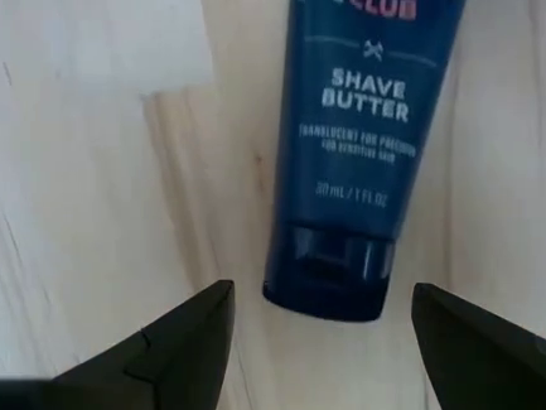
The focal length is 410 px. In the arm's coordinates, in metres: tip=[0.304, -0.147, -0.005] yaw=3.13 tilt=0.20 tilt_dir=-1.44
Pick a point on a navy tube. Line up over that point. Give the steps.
Navy tube: at (367, 152)
Spot straight below the gripper: (326, 298)
Error right in the picture ≈ 0.007 m
Error up in the picture ≈ 0.038 m
Picture right, in the arm's axes = (cos(yaw), sin(yaw)) = (cos(3.13), sin(3.13)) = (-1.000, 0.012)
Picture up, in the arm's axes = (-sin(yaw), cos(yaw)) = (-0.012, -1.000)
Move = error right · picture right + error up · picture up = 0.007 · (-1.000, 0.012) + 0.038 · (-0.012, -1.000) = (-0.007, -0.038) m
Goal = tip + move = (0.304, -0.147) + (-0.007, -0.038) = (0.297, -0.185) m
Distance to move = √((-0.007)² + (-0.038)²) = 0.039 m
Already lined up (within 0.02 m)? 0.039 ≥ 0.02, so no
